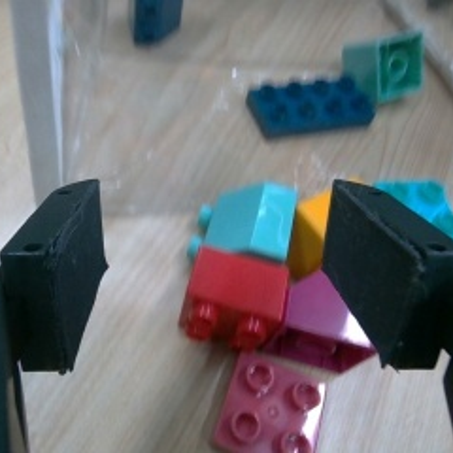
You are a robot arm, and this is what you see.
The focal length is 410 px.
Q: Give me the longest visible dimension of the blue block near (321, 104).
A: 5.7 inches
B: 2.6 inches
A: B
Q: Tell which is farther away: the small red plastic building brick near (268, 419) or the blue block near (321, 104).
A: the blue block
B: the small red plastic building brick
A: A
